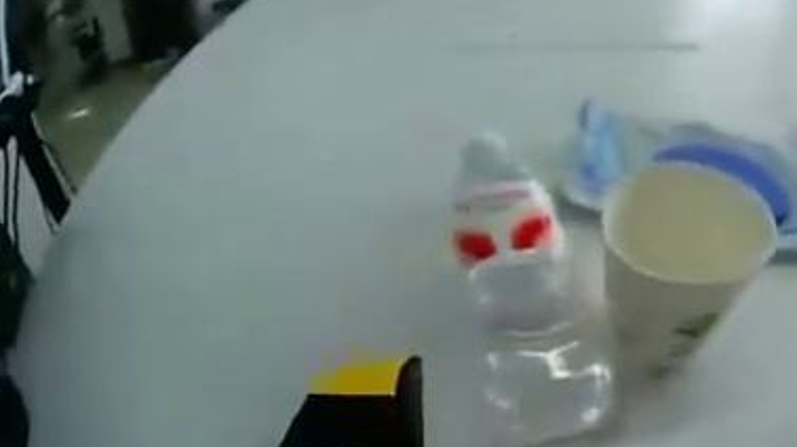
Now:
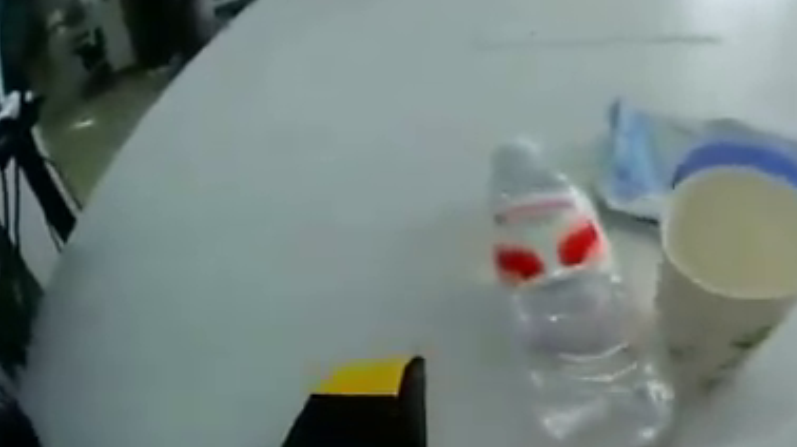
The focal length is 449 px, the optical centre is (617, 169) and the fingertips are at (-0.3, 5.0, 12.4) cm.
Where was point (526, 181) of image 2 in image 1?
[492, 173]
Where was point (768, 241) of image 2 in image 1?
[709, 233]
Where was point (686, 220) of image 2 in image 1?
[630, 210]
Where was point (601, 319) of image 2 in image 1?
[552, 302]
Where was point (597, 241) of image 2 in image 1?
[550, 229]
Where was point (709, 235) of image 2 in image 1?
[652, 225]
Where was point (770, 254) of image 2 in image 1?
[711, 245]
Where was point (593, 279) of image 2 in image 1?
[545, 265]
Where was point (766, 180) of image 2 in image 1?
[713, 176]
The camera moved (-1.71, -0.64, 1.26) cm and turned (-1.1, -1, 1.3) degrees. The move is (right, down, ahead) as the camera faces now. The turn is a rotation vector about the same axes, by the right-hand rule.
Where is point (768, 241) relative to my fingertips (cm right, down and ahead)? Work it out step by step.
Same point in image 1: (709, 233)
Lens distortion: too large to triangulate
Depth ~ 18.3 cm
Right of the camera ~ 6.5 cm
Down from the camera ~ 3.1 cm
Offset = (right, down, depth) - fingertips = (6.5, 3.1, 18.3) - (-0.3, 5.0, 12.4) = (6.8, -1.9, 5.9) cm
Between the fingers? no
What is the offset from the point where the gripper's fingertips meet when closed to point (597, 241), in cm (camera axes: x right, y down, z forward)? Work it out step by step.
Same point in image 1: (550, 229)
Lens distortion: small
Without the rotation = (550, 229) rotated by (1.1, 1, -1.3) degrees = (559, 222)
Shift in x = 559 - 597 = -38 px
Pixels from centre = 559 - 617 = -58 px
Depth = (focal length * move right - pixels from centre * move ahead) / shift = (449 * (-1.71) - (-58) * 1.26) / (-38) = (-767.79 - (-73.08)) / (-38) = -694.71 / (-38) = 18.3 cm
Right of the camera = (x - centre x) * depth / focal length = (597 - 617) * 18.3 / 449 = -0.8 cm
Down from the camera = (y - centre y) * depth / focal length = (241 - 169) * 18.3 / 449 = 2.9 cm
Offset = (right, down, depth) - fingertips = (-0.8, 2.9, 18.3) - (-0.3, 5.0, 12.4) = (-0.5, -2.1, 5.9) cm
Between the fingers? no
